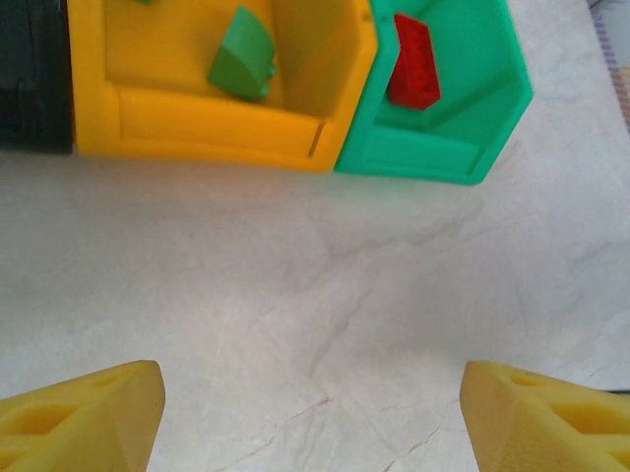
Suppose I flip the picture like a mirror. Where does the red brick at x=413, y=74 land relative to the green brick at x=241, y=67: left or right? left
Suppose a fan blew on the green bin at x=423, y=152 from the side that faces the centre of the picture. Which way would it get pushed, left or right? right
Would shifting the gripper slightly leftward, as seen by the camera, bring it nearer to the red brick at x=413, y=74? no
